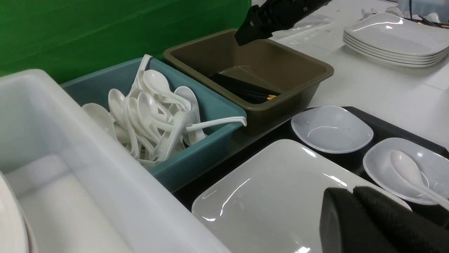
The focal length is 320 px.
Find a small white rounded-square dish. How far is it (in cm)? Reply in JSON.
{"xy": [326, 127], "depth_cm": 60.6}
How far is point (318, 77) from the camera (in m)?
0.60
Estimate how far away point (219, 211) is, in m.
0.45
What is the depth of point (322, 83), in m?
0.76
